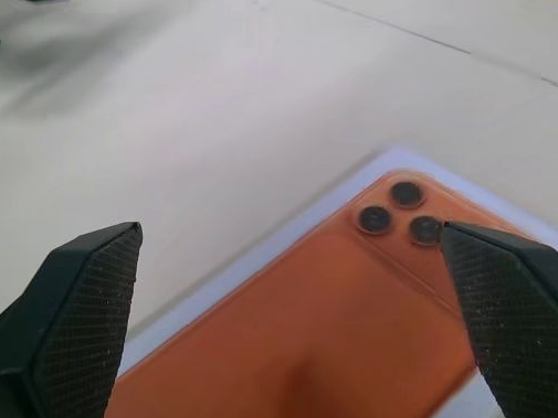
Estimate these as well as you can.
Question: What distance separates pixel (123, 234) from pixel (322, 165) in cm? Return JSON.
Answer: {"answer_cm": 15.4}

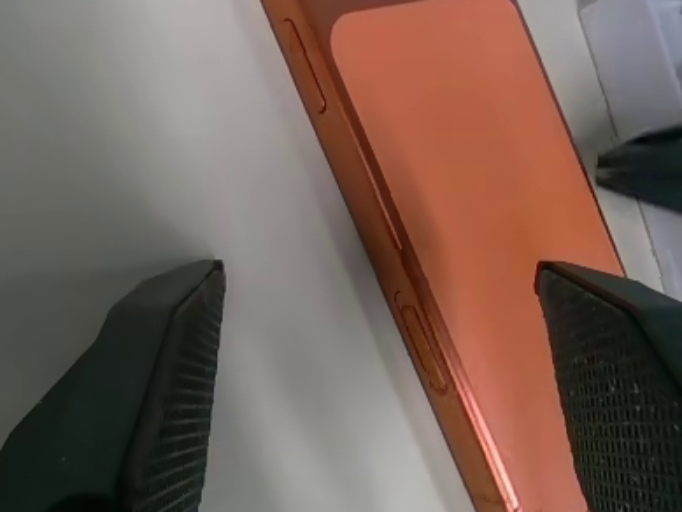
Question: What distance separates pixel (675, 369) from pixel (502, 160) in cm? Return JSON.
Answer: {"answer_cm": 8.3}

